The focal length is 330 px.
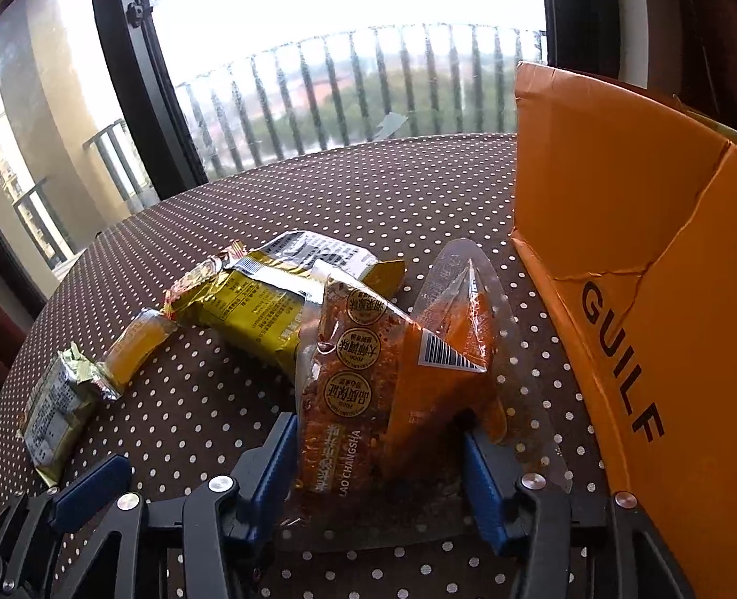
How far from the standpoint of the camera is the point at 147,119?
399mm

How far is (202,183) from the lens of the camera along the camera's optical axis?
1.770 feet

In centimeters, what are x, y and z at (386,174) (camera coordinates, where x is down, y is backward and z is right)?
(-10.9, -27.7, 1.4)

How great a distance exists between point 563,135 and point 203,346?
205mm

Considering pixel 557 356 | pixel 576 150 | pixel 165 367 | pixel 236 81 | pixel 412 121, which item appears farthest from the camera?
pixel 412 121

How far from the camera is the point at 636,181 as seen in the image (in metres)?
0.069

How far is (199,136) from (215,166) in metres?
0.071

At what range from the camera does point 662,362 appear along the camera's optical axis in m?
0.069

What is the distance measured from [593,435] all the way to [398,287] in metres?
0.119

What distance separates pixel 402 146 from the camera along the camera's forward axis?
1.051ft

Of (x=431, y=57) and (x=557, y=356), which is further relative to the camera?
(x=431, y=57)

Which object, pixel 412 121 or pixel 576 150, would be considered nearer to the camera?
pixel 576 150

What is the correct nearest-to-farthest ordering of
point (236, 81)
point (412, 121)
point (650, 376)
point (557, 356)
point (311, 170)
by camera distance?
point (650, 376) < point (557, 356) < point (311, 170) < point (236, 81) < point (412, 121)

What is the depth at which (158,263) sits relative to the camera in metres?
0.256

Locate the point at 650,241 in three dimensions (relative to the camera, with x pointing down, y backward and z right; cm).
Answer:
(-1.9, -7.0, 8.0)

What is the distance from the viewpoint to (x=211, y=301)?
5.68 inches

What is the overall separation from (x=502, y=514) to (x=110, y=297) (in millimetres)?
330

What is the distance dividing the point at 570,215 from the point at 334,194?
7.60 inches

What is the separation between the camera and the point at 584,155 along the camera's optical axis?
0.303 feet

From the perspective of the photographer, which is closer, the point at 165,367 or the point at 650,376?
the point at 650,376

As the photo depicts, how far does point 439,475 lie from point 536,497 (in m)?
0.042

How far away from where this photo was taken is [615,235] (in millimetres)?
87

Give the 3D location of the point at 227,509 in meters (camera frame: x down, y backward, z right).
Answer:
(0.051, -0.065, -0.036)
